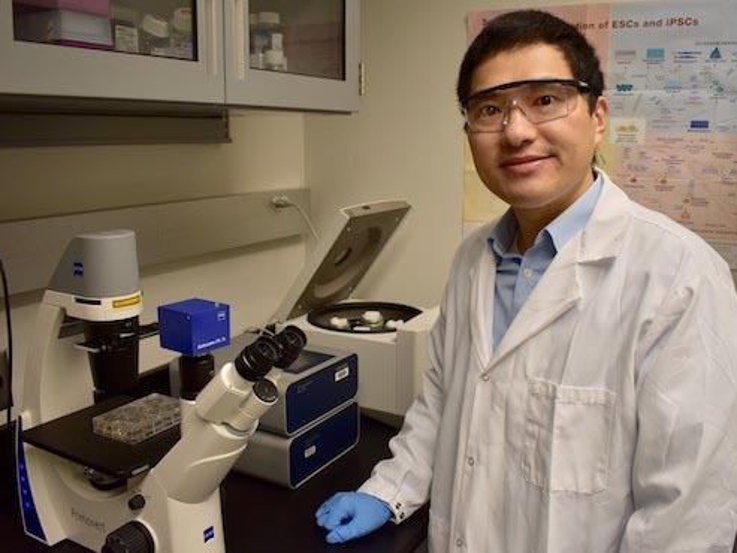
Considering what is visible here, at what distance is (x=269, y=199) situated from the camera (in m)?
1.96

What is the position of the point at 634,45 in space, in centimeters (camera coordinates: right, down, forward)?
(66, -57, 165)

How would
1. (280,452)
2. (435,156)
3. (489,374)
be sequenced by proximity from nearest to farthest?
(489,374) → (280,452) → (435,156)

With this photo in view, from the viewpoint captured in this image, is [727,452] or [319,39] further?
[319,39]

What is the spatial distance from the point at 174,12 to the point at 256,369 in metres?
0.67

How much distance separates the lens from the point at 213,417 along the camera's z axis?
937 mm

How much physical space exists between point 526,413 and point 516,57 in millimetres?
553

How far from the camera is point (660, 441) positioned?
911 mm

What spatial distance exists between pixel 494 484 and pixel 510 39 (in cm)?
71

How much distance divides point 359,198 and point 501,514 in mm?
1234

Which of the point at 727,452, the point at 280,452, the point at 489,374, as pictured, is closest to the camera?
the point at 727,452

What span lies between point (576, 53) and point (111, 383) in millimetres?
936

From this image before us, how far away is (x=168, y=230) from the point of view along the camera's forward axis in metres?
1.61

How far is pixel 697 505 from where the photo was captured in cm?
90

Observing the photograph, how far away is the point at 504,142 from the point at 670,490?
56cm

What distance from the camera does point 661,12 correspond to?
1.61 m

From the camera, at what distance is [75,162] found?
4.83 ft

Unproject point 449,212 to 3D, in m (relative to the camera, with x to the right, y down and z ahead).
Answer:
(0.24, -0.19, 1.98)

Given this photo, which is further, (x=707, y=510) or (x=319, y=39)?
(x=319, y=39)

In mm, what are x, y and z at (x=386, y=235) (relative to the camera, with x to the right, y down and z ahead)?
(50, -114, 1878)

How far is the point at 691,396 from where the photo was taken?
893 millimetres

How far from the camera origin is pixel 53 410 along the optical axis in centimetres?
115
